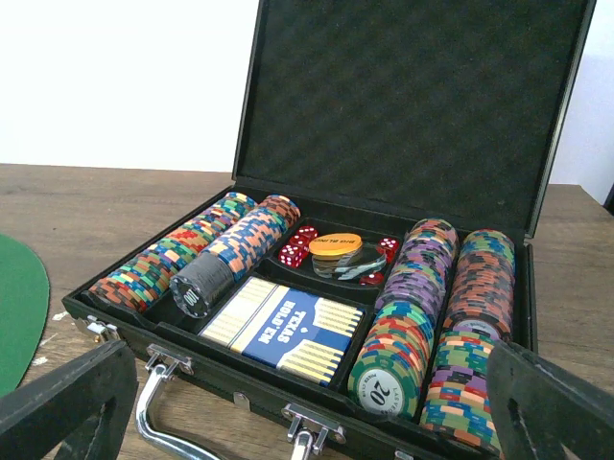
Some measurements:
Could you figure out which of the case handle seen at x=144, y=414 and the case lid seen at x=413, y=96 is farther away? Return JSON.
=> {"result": "case lid"}
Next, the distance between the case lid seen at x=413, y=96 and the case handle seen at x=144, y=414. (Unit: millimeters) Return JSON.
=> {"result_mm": 323}
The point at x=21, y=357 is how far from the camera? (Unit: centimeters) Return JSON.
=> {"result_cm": 25.6}
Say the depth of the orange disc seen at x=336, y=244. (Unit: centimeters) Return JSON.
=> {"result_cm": 32.9}
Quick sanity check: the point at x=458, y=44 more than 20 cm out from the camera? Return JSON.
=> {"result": true}
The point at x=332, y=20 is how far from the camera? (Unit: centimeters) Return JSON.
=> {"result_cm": 36.4}
